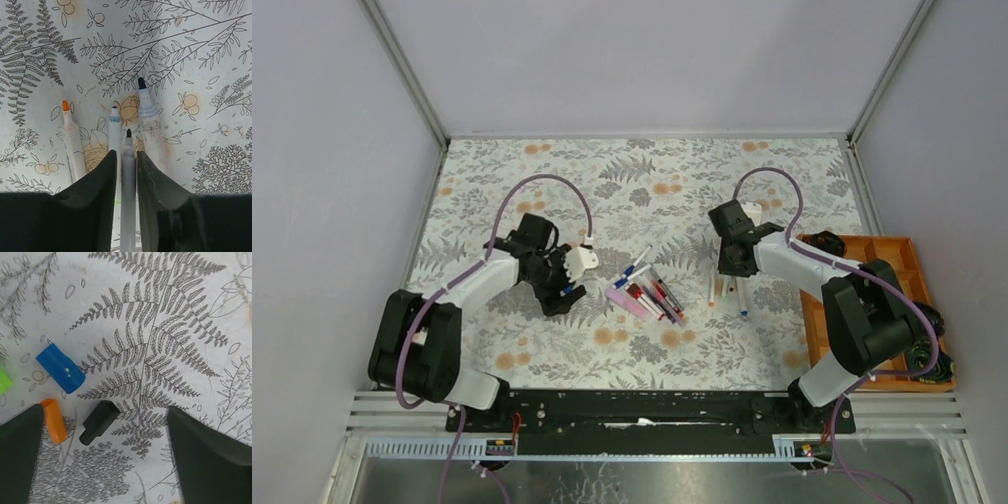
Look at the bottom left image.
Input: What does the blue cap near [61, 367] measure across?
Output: 16 millimeters
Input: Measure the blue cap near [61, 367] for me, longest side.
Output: 31 millimeters
